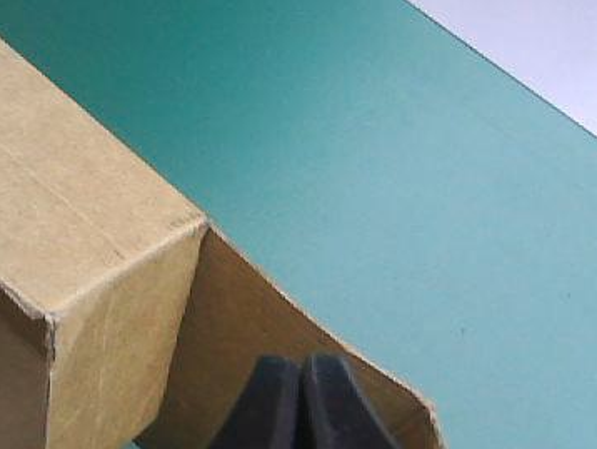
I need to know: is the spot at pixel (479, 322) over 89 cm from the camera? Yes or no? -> No
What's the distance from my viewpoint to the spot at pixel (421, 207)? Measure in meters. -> Around 0.582 m
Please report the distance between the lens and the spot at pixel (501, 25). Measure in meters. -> Around 1.695 m
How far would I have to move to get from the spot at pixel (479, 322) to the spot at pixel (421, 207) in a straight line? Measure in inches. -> Around 3.5 in
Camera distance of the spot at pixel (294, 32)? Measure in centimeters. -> Around 62.3 cm
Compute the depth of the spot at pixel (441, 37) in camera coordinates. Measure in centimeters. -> Around 65.7 cm
